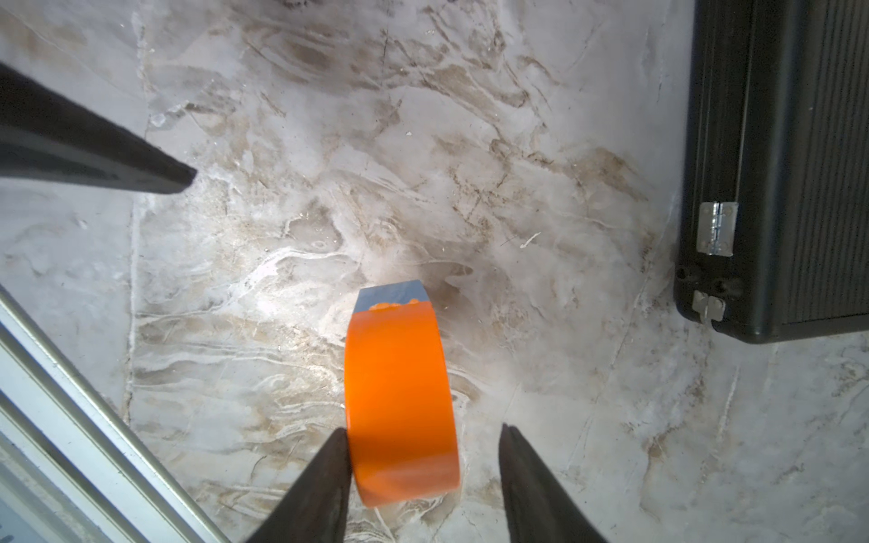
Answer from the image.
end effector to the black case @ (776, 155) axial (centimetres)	11.8
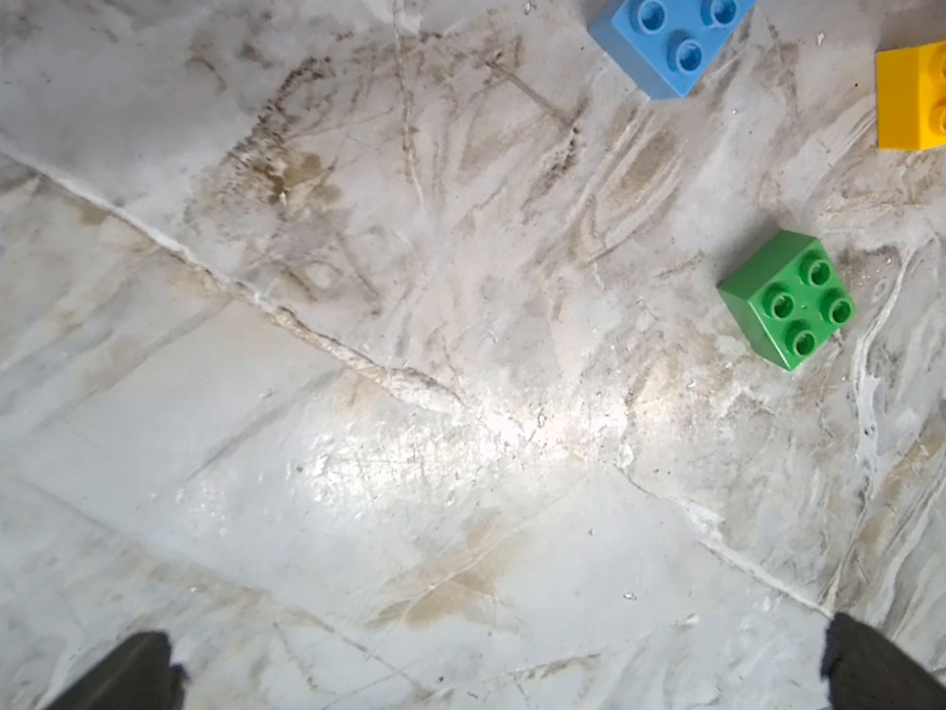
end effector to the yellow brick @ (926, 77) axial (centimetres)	16.0
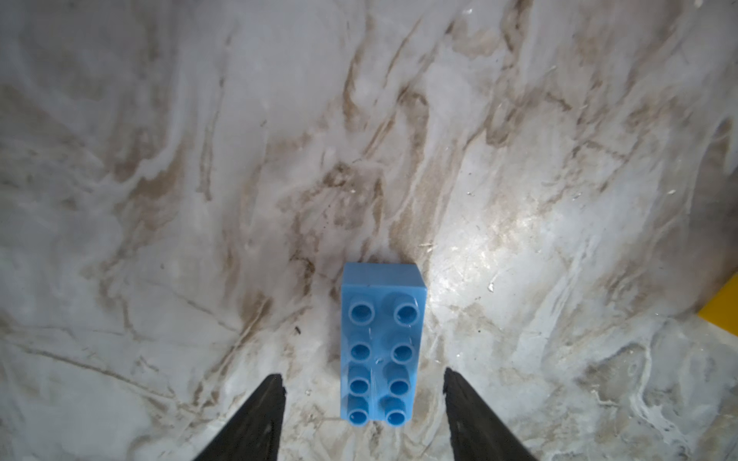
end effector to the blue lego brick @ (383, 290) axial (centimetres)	1.3
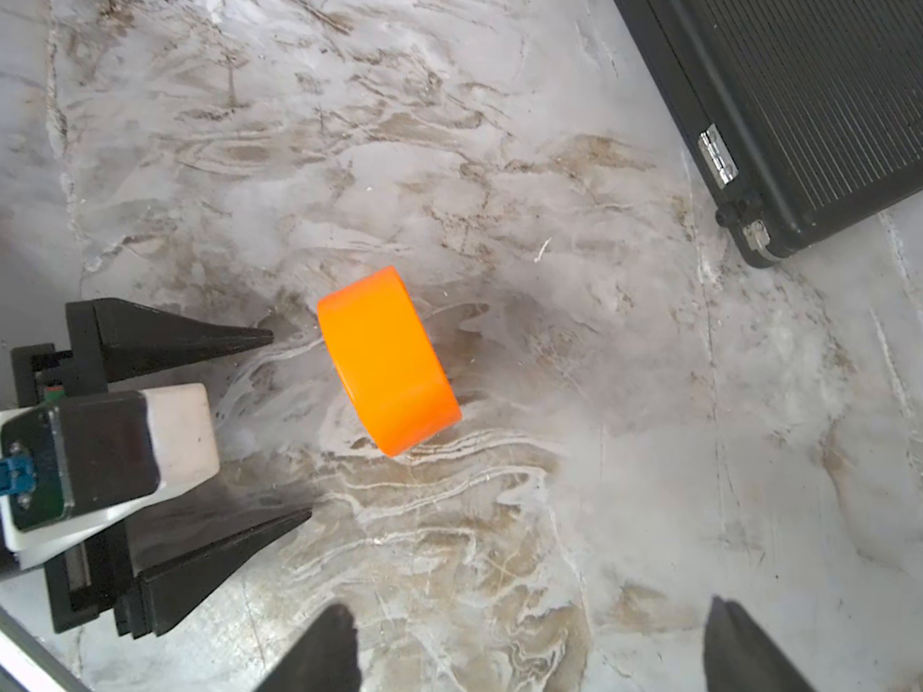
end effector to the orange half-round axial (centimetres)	10.9
